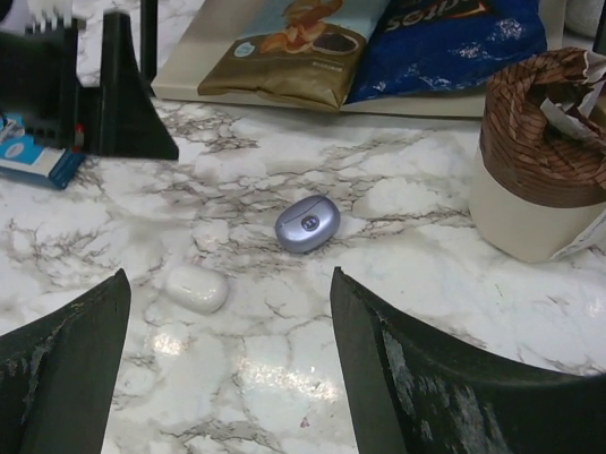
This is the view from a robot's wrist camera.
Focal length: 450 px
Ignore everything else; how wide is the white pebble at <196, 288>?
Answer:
4.2 cm
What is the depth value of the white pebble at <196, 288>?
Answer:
43.8 cm
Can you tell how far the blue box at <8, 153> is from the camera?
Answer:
60.7 cm
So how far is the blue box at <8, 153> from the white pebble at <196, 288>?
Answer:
36.3 cm
